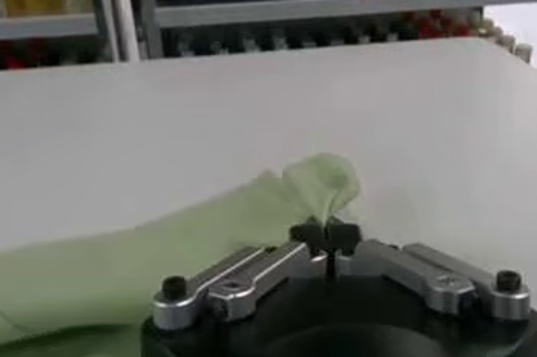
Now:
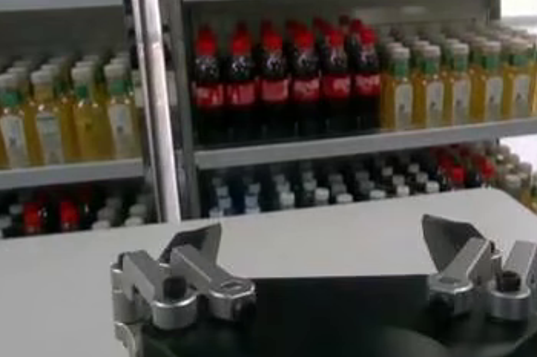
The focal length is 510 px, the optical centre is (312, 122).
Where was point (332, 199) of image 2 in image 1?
hidden
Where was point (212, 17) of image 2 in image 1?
out of view
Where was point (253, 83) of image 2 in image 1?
out of view
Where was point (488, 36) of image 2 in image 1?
out of view
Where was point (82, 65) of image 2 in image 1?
out of view
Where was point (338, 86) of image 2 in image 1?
out of view
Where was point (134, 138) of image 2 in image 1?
out of view
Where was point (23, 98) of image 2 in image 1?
out of view
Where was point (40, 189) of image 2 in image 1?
out of view
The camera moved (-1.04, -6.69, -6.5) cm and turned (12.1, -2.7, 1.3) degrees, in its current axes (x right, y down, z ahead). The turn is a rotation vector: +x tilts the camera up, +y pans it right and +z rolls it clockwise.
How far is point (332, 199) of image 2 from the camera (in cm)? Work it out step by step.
In image 1: hidden, so can't triangulate
Depth ≈ 123.1 cm
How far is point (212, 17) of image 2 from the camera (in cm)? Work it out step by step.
In image 1: out of view, so can't triangulate
Depth ≈ 136.9 cm
